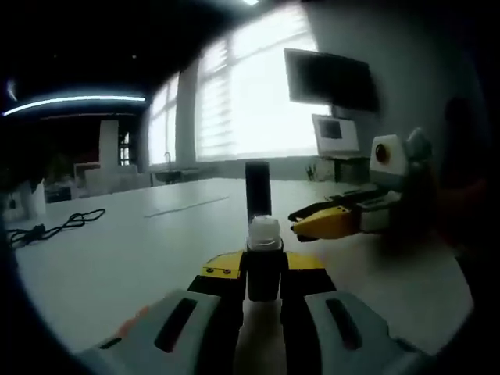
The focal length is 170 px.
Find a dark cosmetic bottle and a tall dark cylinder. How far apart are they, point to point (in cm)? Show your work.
Dark cosmetic bottle: pixel (263, 269), depth: about 10.3 cm
Tall dark cylinder: pixel (258, 189), depth: about 22.0 cm
Difference in the image plane: about 5.0 cm
Depth difference = 22.0 - 10.3 = 11.7 cm
Distance = sqrt(difference in the image plane^2 + depth difference^2) = sqrt(5.0^2 + 11.7^2) = 12.7 cm
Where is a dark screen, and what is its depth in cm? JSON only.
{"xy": [327, 78], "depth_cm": 77.7}
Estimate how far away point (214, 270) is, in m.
0.081
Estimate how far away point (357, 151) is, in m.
0.943
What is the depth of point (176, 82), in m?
2.477
